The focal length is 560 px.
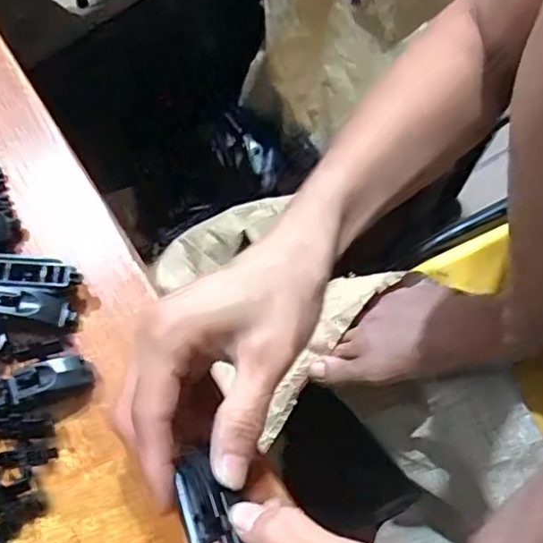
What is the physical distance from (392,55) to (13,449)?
77.2 cm

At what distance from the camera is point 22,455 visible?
0.26m

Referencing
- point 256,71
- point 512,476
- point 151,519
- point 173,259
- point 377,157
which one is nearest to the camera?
point 151,519

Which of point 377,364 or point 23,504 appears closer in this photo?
point 23,504

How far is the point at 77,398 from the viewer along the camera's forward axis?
0.28 m

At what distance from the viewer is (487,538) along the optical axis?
0.43m

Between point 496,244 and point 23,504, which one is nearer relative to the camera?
point 23,504

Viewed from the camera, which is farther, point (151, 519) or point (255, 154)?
point (255, 154)

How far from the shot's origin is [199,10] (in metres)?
0.81

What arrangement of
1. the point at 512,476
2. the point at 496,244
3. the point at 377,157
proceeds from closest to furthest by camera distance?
1. the point at 377,157
2. the point at 512,476
3. the point at 496,244

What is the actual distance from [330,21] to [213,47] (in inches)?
6.54

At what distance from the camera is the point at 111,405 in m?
0.27

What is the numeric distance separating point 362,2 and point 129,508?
727mm

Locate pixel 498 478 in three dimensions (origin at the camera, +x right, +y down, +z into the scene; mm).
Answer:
(178, 165, 449)

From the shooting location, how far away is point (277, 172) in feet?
3.01

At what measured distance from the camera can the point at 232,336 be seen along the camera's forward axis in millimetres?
221

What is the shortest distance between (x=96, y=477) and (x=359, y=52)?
769mm

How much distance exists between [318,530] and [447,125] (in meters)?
0.23

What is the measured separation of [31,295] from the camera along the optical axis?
28.1cm

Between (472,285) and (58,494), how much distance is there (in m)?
0.38

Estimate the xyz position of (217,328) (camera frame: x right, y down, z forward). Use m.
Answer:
(-0.021, 0.023, 0.218)

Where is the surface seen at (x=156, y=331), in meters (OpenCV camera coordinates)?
(-0.046, 0.024, 0.219)

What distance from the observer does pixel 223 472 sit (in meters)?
0.21
